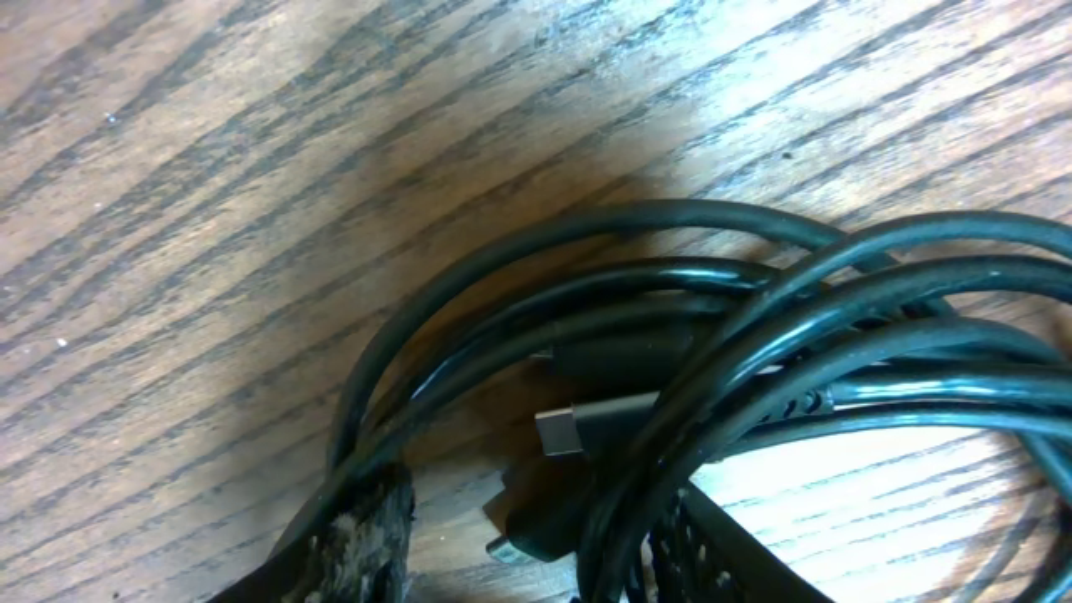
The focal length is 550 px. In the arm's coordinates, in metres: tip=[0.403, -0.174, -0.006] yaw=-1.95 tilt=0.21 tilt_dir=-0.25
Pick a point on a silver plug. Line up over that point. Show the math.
Silver plug: at (578, 426)
Spot straight below the gripper: (532, 494)
Offset right in the image ≈ 0.008 m
Offset up in the image ≈ 0.016 m
Image right, in the arm's axes = (cos(yaw), sin(yaw)) = (cos(-1.95), sin(-1.95)) = (-0.370, -0.929)
Image up, in the arm's axes = (-sin(yaw), cos(yaw)) = (0.929, -0.370)
Move = offset right * image right + offset up * image up = 0.008 * (-0.370, -0.929) + 0.016 * (0.929, -0.370) = (0.012, -0.013) m
New position = tip + move = (0.403, -0.174) + (0.012, -0.013) = (0.415, -0.187) m
Length of the move = sqrt(0.012^2 + (-0.013)^2) = 0.018 m
Lined up before moving (within 0.02 m)? 0.018 < 0.02, so yes
